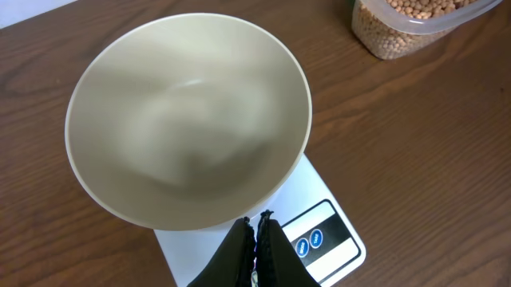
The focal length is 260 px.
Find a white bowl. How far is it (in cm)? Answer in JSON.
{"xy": [190, 111], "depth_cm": 24.4}
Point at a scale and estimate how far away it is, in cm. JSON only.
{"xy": [318, 229], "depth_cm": 22.4}
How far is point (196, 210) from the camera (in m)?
0.18
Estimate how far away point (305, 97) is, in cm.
18.1
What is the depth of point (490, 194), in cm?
25.5
